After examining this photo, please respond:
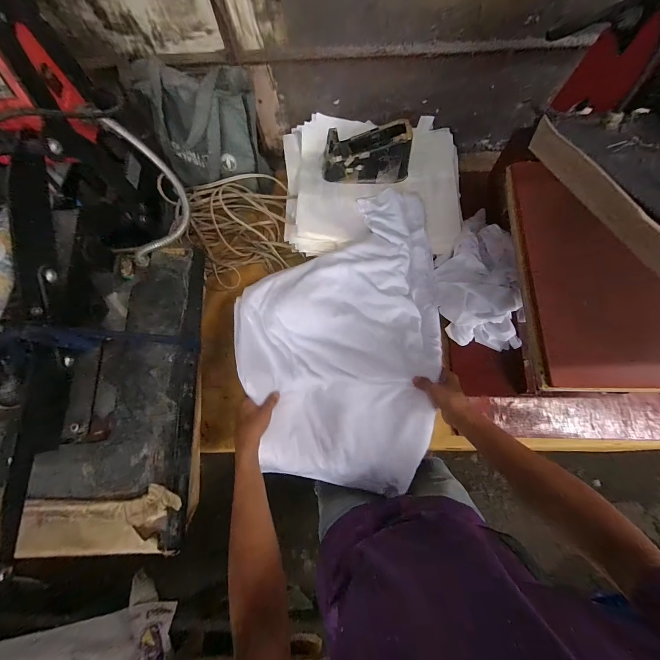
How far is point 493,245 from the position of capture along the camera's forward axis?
62.2 cm

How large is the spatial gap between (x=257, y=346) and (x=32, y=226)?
0.379m

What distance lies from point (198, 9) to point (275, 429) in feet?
2.663

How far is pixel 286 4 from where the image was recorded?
0.535m

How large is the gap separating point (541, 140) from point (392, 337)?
1.280 ft

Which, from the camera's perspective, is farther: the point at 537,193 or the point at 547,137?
the point at 537,193

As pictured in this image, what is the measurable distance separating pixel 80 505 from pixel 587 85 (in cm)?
111.1

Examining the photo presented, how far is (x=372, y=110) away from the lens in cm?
72.7

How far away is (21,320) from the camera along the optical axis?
40.6 cm

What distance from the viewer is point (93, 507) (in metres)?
0.454

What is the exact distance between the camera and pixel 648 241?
28.1cm

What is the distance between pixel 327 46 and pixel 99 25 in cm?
43.5

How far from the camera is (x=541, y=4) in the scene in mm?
532

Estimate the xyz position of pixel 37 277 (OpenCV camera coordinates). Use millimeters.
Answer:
(-418, -74, 416)

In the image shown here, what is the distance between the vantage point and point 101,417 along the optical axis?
489 millimetres

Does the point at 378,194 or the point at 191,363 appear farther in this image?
the point at 378,194

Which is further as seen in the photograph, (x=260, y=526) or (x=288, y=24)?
(x=288, y=24)

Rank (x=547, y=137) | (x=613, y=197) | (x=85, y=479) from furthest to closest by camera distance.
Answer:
1. (x=85, y=479)
2. (x=547, y=137)
3. (x=613, y=197)

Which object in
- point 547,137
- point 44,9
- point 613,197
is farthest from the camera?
point 44,9

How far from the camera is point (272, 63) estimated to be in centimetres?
62.8

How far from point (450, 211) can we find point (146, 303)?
685 millimetres

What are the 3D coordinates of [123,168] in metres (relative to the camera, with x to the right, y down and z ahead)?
(-0.403, -0.316, 0.570)

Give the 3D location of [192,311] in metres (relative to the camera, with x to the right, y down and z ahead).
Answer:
(-0.257, -0.035, 0.545)
